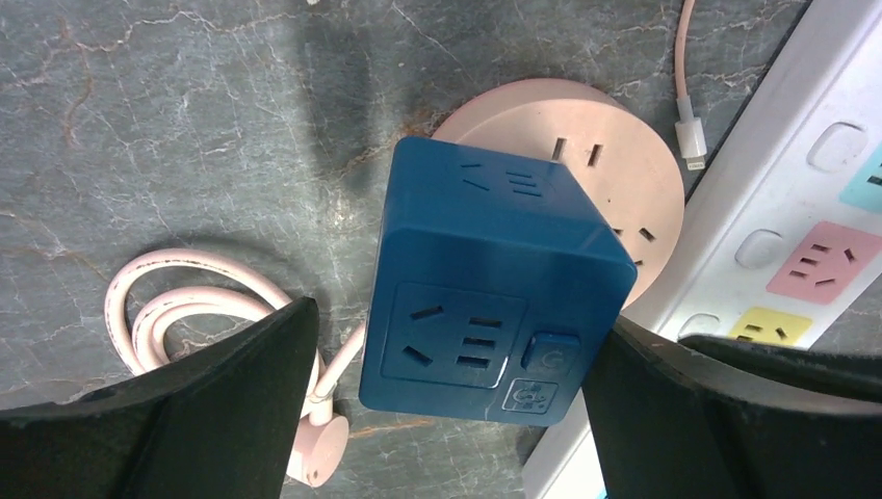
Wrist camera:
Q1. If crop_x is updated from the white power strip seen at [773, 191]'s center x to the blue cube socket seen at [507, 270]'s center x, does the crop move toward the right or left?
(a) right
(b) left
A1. (b) left

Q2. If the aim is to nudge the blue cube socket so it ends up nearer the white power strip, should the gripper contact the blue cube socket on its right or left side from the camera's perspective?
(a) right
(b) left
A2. (b) left

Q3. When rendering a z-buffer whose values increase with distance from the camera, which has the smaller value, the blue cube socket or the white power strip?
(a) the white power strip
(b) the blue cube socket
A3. (b) the blue cube socket

